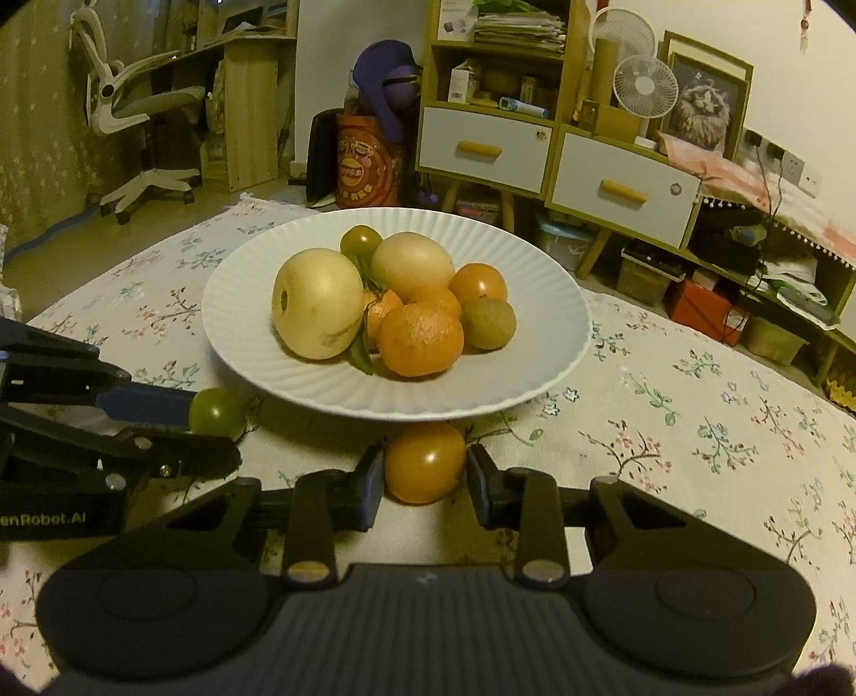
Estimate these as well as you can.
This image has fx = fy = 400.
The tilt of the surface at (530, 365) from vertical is 60 deg.
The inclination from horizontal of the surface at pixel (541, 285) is 30 deg.
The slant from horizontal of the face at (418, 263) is 40 deg.
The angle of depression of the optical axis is 40 deg.
